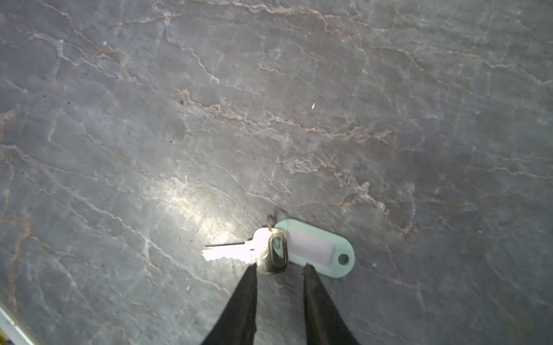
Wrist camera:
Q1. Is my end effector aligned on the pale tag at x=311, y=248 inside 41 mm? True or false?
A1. True.

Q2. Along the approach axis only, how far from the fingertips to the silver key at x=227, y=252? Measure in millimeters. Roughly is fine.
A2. 21

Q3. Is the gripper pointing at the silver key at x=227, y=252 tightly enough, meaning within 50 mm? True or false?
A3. True.

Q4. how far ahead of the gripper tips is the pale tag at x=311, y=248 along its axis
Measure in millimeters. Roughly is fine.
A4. 19

